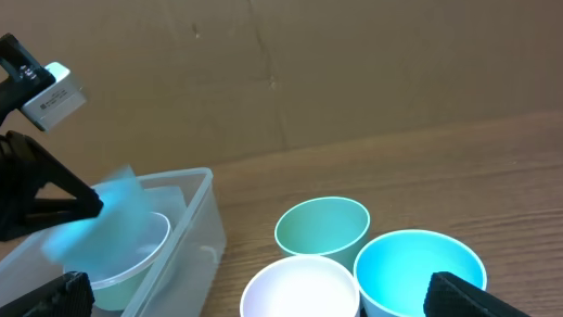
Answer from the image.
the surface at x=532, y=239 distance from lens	342mm
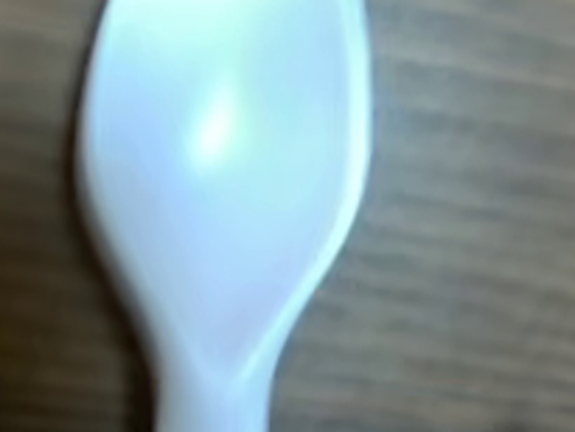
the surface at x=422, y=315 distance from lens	117mm
